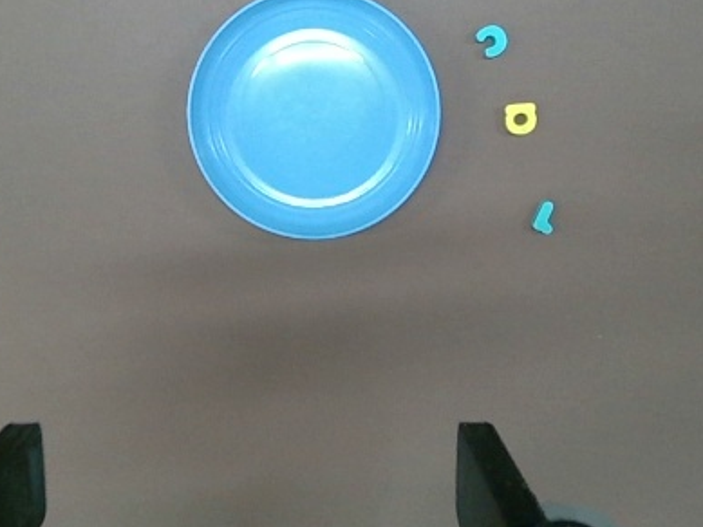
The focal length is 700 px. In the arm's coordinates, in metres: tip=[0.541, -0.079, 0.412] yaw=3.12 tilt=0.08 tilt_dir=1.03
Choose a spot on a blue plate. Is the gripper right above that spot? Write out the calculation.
Blue plate: pixel (313, 103)
Where the gripper would land: (304, 171)
Offset right in the picture ~ 0.008 m
Offset up in the picture ~ 0.054 m
Picture right, in the arm's axes = (cos(yaw), sin(yaw)) = (cos(3.12), sin(3.12)) = (-1.000, 0.022)
Picture up, in the arm's axes = (-sin(yaw), cos(yaw)) = (-0.022, -1.000)
Move = offset right * picture right + offset up * picture up = 0.008 * (-1.000, 0.022) + 0.054 * (-0.022, -1.000) = (-0.009, -0.054) m
Goal = tip + move = (0.541, -0.079) + (-0.009, -0.054) = (0.532, -0.133) m
Length of the move = sqrt((-0.009)**2 + (-0.054)**2) = 0.055 m
Lined up (within 0.02 m)? 0.055 >= 0.02, so no
